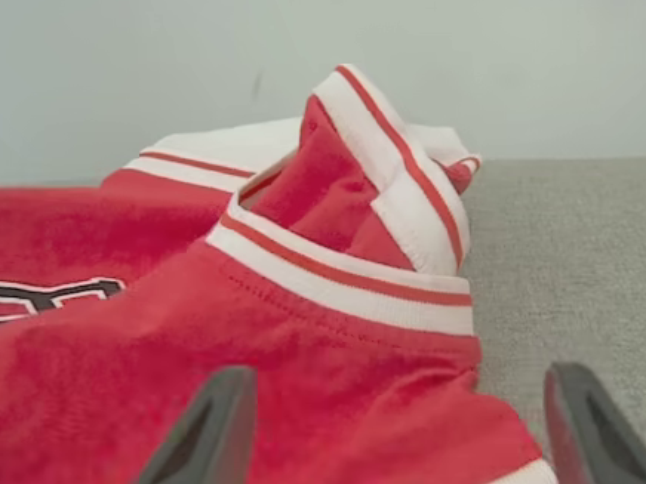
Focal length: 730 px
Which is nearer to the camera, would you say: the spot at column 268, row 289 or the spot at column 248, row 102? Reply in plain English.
Comparing how far the spot at column 268, row 289 and the spot at column 248, row 102 are from the camera, the nearer is the spot at column 268, row 289.
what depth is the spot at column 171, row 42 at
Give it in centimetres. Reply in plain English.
Along the camera's viewing axis, the spot at column 171, row 42 is 54.9 cm out.
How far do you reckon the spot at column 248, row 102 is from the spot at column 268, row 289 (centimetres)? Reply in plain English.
distance from the spot at column 248, row 102 to the spot at column 268, row 289 is roughly 37.3 cm
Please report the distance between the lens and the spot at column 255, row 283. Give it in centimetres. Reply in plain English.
Seen from the camera, the spot at column 255, row 283 lies at a depth of 20.4 cm.
